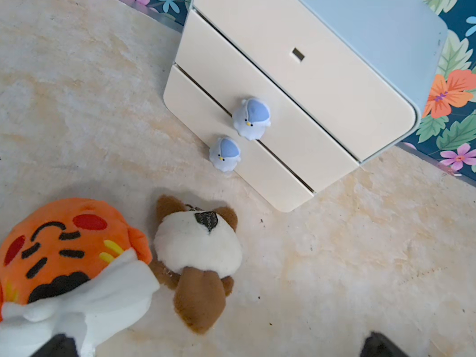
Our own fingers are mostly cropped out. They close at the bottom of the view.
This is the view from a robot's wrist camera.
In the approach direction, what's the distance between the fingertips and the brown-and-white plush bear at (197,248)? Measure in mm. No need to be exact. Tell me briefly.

123 millimeters ahead.

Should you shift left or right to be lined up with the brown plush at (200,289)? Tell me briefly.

My answer: left.

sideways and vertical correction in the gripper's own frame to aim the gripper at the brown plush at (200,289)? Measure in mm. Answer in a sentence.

Move the gripper 18 millimeters left and 80 millimeters down.

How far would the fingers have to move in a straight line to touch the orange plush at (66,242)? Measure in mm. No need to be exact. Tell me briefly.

Estimated at 132 millimeters.

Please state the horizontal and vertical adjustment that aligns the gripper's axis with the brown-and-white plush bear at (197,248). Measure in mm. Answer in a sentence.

Go 21 millimeters left and 63 millimeters down.

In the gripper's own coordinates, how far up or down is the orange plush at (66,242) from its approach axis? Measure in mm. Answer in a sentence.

It's 27 millimeters down.

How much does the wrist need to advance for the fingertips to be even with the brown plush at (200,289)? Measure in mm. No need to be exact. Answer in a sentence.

The brown plush at (200,289) is 101 millimeters ahead.

